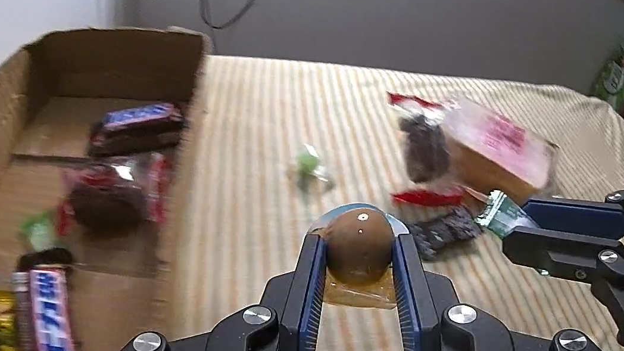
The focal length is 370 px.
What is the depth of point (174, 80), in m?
0.262
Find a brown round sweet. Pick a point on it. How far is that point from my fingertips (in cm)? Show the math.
Where the fingertips would meet: pixel (359, 247), depth ≈ 13.1 cm
Brown round sweet: pixel (358, 238), depth ≈ 11.9 cm
Forward = object depth − fingertip depth = 11.9 − 13.1 = -1.2 cm
Right of the fingertips ≈ 0.0 cm
Down from the fingertips ≈ -0.6 cm
Total distance = √(forward² + right² + down²) = √((-1.2)² + 0.0² + (-0.6)²) = 1.3 cm
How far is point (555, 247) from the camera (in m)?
0.132
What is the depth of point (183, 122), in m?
0.228
